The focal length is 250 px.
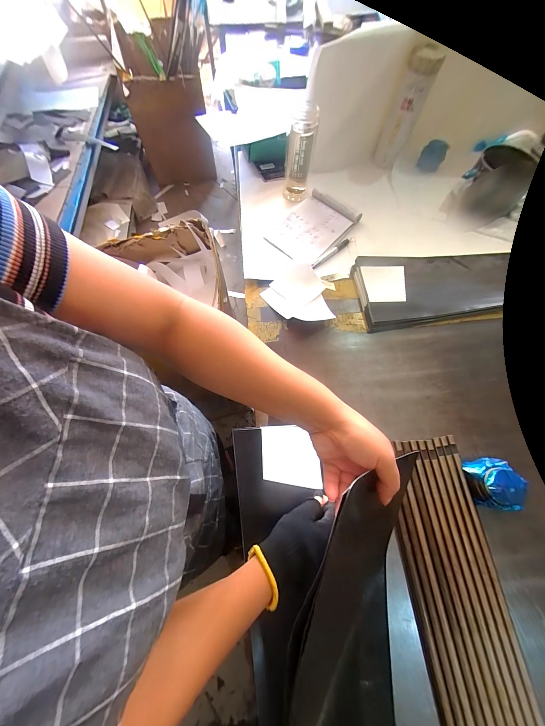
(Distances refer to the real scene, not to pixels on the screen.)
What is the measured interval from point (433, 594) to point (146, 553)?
40.8 cm

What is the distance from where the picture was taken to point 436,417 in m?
0.454

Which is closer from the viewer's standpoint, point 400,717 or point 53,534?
point 53,534

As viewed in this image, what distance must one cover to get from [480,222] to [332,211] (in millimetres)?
379

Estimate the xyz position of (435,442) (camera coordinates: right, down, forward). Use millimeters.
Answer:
(277, 135, 426)

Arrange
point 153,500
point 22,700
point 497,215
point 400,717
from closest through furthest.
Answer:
point 22,700
point 153,500
point 400,717
point 497,215

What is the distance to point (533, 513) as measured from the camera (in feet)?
1.325

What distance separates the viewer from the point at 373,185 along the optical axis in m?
0.692

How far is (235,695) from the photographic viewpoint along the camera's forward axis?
0.891 metres

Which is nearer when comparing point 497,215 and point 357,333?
point 357,333

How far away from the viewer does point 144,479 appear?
19.3 centimetres

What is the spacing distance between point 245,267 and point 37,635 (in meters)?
0.572

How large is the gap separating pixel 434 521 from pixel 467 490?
77mm

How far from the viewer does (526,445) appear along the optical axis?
44.0 cm

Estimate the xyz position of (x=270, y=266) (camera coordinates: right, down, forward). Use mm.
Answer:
(-4, -221, 573)

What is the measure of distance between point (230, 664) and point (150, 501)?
1227mm

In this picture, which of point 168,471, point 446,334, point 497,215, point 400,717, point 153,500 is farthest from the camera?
point 497,215

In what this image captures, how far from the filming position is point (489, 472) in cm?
38.3

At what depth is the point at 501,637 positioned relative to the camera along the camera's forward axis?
333 mm

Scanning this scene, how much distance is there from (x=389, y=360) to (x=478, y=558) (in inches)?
12.76

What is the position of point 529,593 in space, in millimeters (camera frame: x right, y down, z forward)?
(373, 335, 366)

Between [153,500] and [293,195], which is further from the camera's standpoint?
[293,195]

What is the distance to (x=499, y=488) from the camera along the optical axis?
365 millimetres
